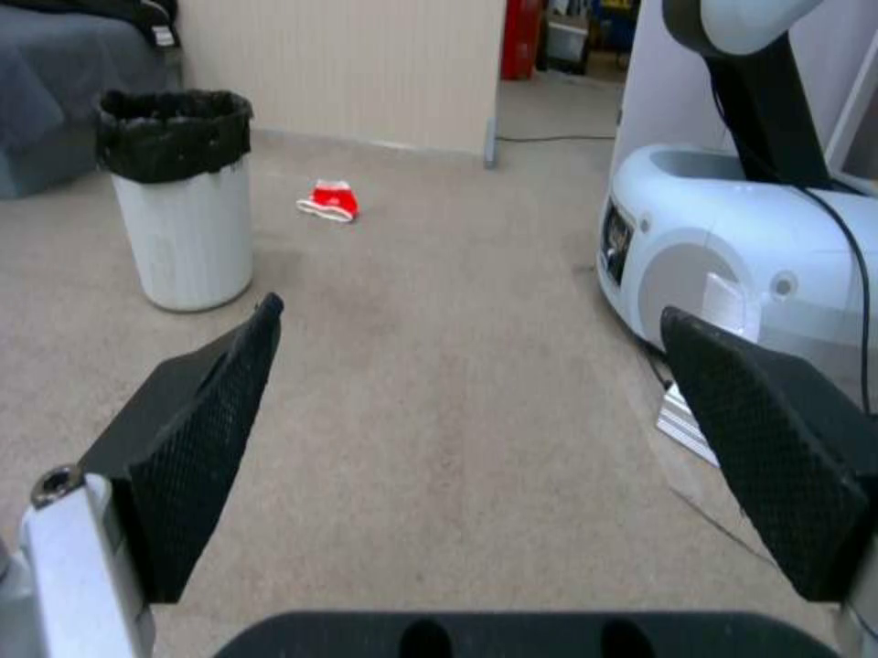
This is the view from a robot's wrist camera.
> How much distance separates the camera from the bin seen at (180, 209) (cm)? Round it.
approximately 71 cm
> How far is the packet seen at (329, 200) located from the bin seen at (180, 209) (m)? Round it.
approximately 0.46 m
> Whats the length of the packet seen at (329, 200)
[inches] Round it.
approximately 5 in
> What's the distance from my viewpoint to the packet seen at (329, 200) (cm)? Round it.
approximately 114 cm
